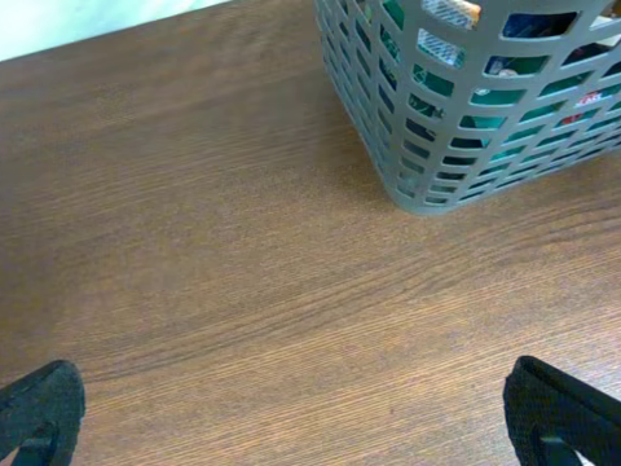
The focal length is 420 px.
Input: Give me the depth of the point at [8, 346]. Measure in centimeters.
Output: 35.5 centimeters
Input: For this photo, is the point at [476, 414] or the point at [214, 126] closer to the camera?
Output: the point at [476, 414]
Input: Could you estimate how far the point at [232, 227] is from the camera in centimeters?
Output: 39.2 centimeters
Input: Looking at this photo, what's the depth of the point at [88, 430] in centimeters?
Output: 32.6 centimeters
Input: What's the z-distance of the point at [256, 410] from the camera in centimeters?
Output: 32.7 centimeters
